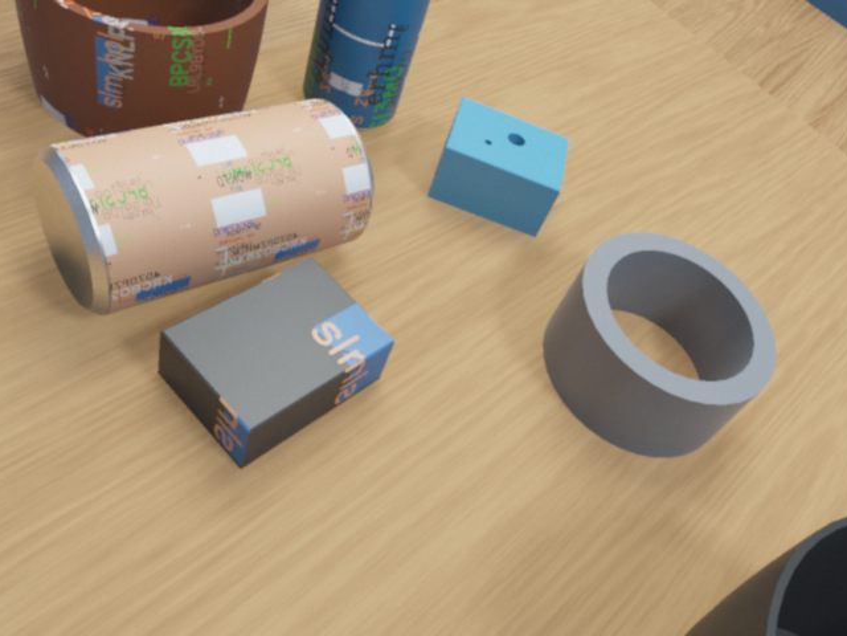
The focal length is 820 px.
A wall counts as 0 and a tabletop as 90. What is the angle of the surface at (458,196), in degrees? 0
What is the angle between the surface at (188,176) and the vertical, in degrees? 68
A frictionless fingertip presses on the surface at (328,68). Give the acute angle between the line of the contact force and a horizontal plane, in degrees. 0
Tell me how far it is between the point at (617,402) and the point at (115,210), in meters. 0.215
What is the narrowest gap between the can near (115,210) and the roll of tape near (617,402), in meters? 0.098
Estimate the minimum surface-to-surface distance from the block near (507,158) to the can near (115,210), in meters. 0.061
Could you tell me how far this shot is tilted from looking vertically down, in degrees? 41
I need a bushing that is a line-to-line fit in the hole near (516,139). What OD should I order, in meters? 0.010
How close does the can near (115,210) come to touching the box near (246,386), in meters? 0.007
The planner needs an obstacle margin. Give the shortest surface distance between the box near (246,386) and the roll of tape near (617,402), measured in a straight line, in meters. 0.083
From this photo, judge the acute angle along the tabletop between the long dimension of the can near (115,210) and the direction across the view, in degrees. 35
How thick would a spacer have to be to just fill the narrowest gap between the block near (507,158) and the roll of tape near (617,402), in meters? 0.043
